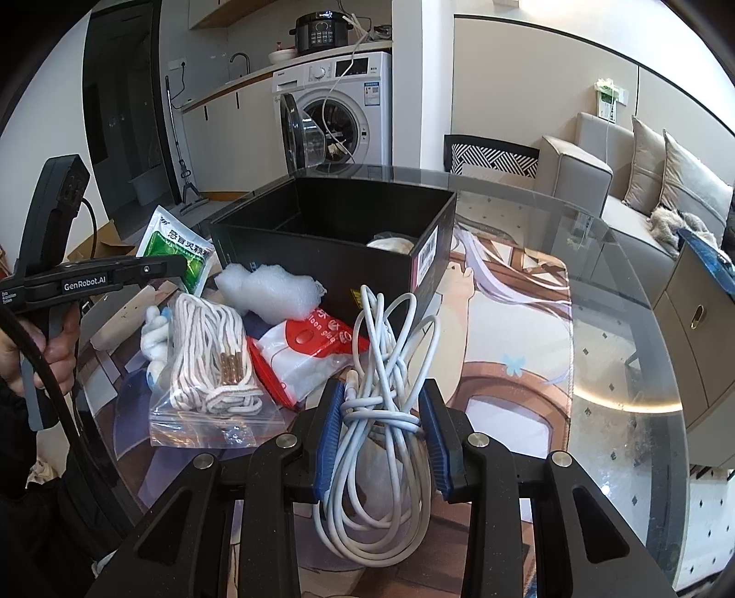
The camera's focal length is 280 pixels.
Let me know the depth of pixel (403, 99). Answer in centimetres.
About 87.4 cm
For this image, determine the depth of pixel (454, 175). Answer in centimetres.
About 52.1 cm
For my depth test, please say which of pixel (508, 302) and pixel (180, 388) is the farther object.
Pixel (508, 302)
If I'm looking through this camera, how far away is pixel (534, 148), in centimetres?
About 114.7 cm
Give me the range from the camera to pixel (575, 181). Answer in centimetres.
About 61.8 cm
